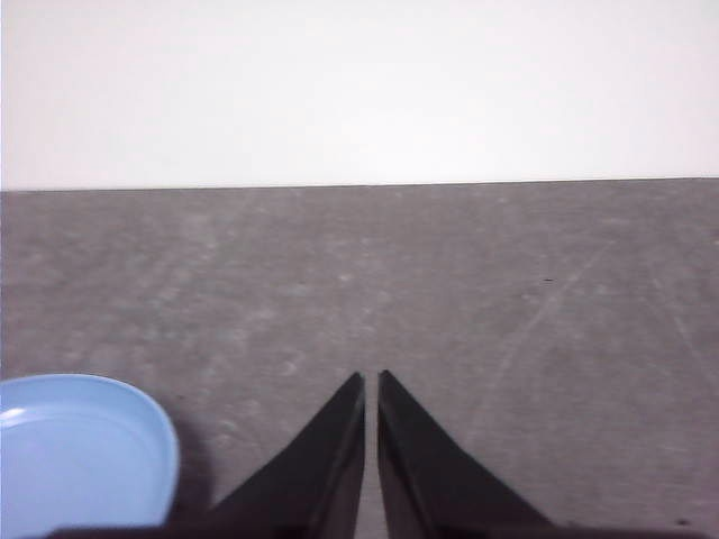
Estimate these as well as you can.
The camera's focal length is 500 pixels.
Question: I'd like to know which is nearer the camera: pixel (447, 403) or pixel (503, 230).
Answer: pixel (447, 403)

Question: I'd like to know which is nearer the camera: pixel (491, 244) or pixel (48, 210).
Answer: pixel (491, 244)

Question: I'd like to know which is nearer the camera: pixel (625, 254) or pixel (565, 200).
Answer: pixel (625, 254)

Question: How far from the camera would you say pixel (88, 391) is? Measure in inches. Number only.
Answer: 12.3

